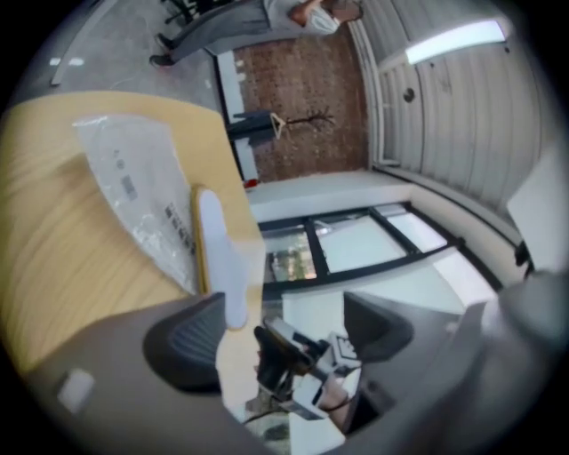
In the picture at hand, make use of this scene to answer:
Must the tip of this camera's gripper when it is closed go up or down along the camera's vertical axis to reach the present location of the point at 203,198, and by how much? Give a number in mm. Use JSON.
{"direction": "up", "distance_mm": 111}

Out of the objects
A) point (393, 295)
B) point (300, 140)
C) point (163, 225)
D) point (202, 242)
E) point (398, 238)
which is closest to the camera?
point (163, 225)

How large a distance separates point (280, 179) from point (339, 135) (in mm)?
1405

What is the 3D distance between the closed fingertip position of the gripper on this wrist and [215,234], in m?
0.19

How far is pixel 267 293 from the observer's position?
0.88 metres

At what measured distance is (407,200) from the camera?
1569mm

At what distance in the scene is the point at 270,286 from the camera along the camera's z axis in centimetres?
88.9

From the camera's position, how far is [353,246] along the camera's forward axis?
1307mm

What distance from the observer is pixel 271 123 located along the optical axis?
5.764 ft

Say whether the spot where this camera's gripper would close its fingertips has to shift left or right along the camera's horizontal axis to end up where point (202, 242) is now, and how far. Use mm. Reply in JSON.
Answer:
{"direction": "left", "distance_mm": 147}

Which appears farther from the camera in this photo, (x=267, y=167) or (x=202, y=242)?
(x=267, y=167)

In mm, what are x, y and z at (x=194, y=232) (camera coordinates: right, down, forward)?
(-160, 6, 208)

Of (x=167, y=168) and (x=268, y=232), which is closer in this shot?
(x=167, y=168)

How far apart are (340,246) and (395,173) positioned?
1825mm

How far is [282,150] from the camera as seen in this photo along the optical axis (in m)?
2.24

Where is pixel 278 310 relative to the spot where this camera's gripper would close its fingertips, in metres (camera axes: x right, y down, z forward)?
(-0.059, 0.532, 0.759)

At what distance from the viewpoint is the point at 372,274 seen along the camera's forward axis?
32.40 inches

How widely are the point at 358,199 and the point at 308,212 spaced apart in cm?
67.9

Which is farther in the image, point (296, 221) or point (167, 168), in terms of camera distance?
point (296, 221)

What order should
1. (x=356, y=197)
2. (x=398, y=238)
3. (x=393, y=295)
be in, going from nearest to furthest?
(x=393, y=295) < (x=398, y=238) < (x=356, y=197)

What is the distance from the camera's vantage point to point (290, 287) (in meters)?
0.86

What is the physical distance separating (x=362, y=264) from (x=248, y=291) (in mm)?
1075

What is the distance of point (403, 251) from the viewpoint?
1.04 m

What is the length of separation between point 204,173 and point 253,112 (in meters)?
2.16

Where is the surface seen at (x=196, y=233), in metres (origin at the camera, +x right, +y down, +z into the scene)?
(-0.153, 0.008, 0.203)

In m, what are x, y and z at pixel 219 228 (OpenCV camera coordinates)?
(-0.134, 0.000, 0.252)

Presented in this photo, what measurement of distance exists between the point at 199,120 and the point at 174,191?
8.84 inches
